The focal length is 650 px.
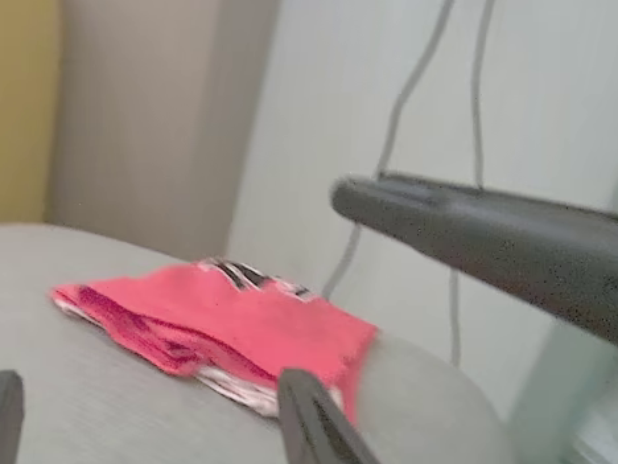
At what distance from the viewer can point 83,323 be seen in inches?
15.84

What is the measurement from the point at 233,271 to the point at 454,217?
36.6 cm

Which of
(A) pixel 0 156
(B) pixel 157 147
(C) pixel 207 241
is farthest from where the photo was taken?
(C) pixel 207 241

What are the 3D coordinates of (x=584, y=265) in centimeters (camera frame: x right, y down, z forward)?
(5.7, 0.8, 15.5)

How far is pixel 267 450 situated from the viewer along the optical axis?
336 millimetres

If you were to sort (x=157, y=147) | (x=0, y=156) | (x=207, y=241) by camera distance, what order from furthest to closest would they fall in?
1. (x=207, y=241)
2. (x=157, y=147)
3. (x=0, y=156)

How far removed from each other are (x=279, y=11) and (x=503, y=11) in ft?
0.969

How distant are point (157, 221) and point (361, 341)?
44.5cm

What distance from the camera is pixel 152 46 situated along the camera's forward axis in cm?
80.7

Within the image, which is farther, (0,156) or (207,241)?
(207,241)

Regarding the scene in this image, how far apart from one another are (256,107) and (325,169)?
0.462ft

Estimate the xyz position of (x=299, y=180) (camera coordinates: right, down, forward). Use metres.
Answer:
(-0.019, -0.078, 1.054)

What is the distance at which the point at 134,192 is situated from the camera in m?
0.849

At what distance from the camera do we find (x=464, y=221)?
167 mm

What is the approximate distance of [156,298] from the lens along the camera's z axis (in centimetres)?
40.2

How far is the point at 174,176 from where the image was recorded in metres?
0.838

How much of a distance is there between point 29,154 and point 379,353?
513mm

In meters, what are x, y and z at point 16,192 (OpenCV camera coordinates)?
(-0.362, -0.056, 0.770)

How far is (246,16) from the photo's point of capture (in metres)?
0.888

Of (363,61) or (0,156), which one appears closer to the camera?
(0,156)

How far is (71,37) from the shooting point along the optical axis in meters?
0.820

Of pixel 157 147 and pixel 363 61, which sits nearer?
pixel 157 147

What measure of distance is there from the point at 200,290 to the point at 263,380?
11.5cm
